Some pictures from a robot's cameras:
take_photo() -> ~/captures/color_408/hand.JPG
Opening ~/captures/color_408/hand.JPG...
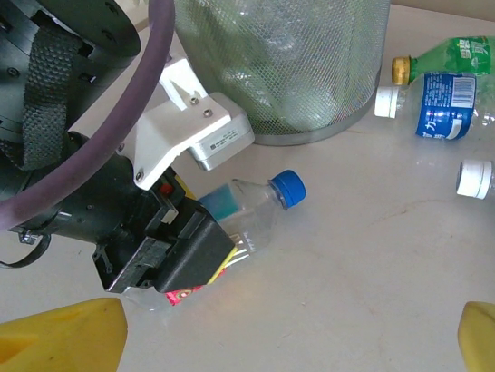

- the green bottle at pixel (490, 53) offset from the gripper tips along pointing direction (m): 0.308
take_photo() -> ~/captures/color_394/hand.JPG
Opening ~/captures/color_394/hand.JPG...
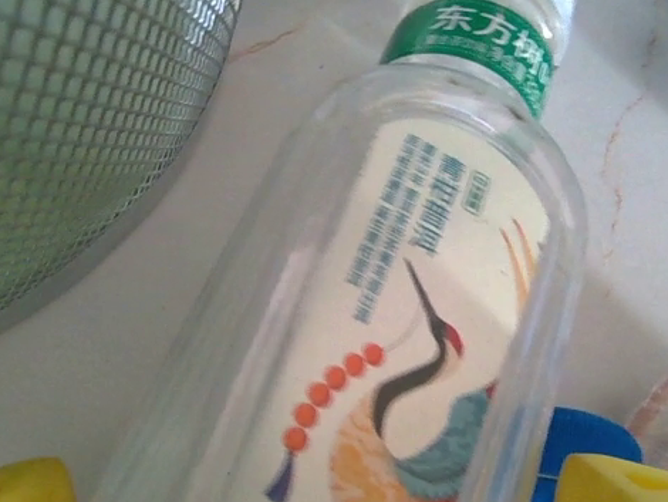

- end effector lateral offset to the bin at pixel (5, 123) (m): 0.035 left
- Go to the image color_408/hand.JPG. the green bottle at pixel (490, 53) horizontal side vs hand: right
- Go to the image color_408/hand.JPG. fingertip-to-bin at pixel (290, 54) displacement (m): 0.002 left, then 0.039 up, then 0.254 forward
